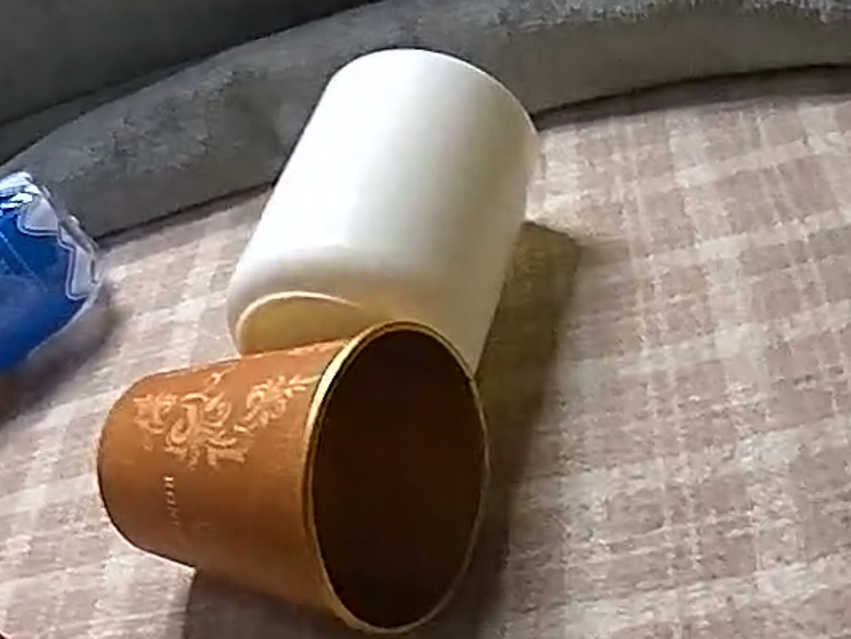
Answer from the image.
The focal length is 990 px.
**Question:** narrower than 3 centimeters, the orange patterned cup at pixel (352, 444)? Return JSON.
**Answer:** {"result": false}

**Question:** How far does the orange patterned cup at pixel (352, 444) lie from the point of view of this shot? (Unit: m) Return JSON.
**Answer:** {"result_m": 0.256}

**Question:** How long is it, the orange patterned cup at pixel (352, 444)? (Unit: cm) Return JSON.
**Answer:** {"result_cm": 9.5}

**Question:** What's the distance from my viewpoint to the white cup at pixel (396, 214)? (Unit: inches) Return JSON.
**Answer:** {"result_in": 9.7}

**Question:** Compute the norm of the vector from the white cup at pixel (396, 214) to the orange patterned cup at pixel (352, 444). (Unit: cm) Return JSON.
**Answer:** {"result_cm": 6.0}

